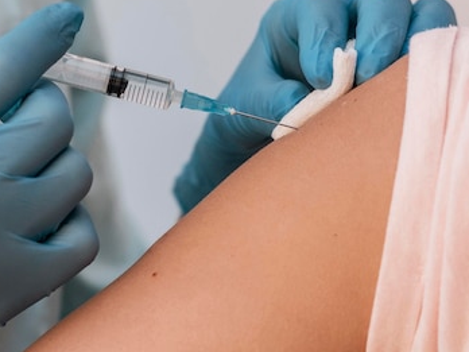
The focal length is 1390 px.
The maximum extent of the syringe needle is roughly 1.1 in.
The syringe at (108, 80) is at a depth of 20.7 in.
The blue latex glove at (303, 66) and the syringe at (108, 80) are 3.0 in apart.
